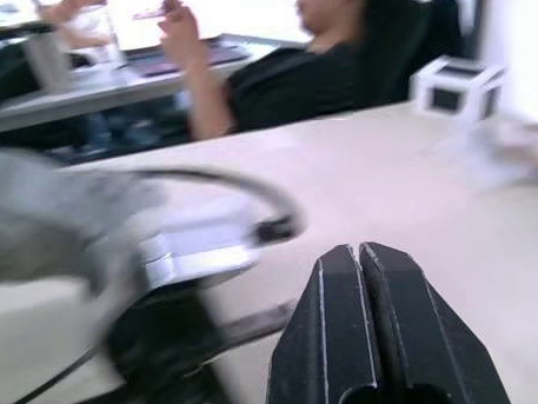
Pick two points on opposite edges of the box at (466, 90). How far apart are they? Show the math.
True size ≈ 14.7 cm
Edge pixels: (412, 80), (499, 97)
Size in pixels = √((499 - 412)² + (97 - 80)²) = 89 px
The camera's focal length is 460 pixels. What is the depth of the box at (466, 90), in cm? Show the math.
Depth = focal length × true size / size in pixels = 460 × 14.7 / 89 = 76.0 cm
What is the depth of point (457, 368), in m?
0.063
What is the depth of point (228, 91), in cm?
93.6
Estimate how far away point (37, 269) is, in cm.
23.2
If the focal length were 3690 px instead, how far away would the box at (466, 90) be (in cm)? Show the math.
Depth = focal length × true size / size in pixels = 3690 × 14.7 / 89 = 609.5 cm
